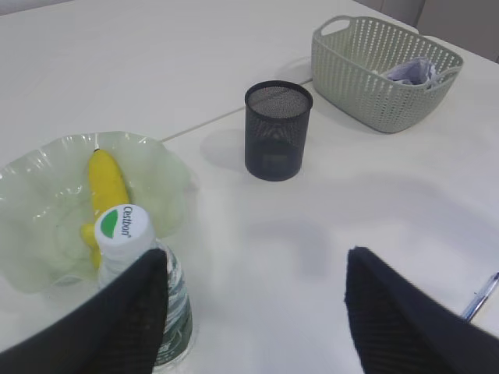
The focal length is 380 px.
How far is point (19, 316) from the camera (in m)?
0.368
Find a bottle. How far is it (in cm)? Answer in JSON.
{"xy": [125, 235], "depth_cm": 22.2}
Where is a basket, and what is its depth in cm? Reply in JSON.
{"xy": [366, 42], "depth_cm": 68.2}
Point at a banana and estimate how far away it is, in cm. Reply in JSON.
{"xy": [107, 188], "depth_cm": 43.0}
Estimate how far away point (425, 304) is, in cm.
8.5
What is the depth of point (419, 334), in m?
0.073
